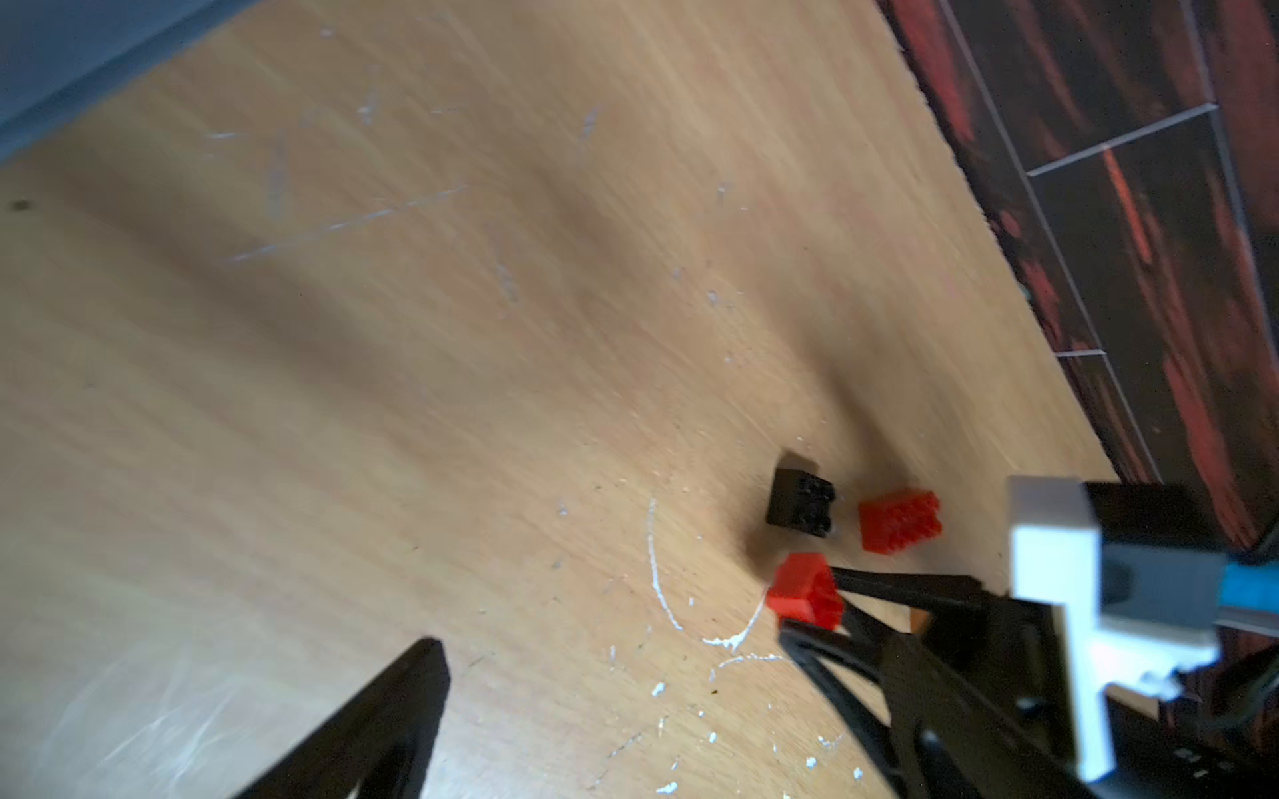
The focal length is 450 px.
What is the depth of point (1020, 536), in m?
0.136
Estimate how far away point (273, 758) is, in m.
0.150
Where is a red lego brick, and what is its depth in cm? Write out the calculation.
Pixel: (806, 597)
Endpoints: (774, 579), (839, 595)
Apparent span = √((839 − 774)² + (595 − 579)²) = 67 px
True span ≈ 3.1 cm
Depth = focal length × true span ÷ apparent span = 450 × 3.1 ÷ 67 = 20.8 cm
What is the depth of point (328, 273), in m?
0.166
